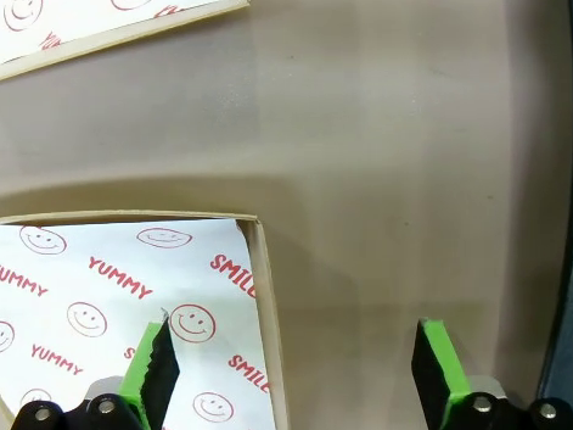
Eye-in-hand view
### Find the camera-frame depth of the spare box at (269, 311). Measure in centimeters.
15.1 centimeters.

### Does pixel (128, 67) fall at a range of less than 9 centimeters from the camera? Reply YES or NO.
NO.

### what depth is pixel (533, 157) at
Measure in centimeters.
12.9 centimeters.

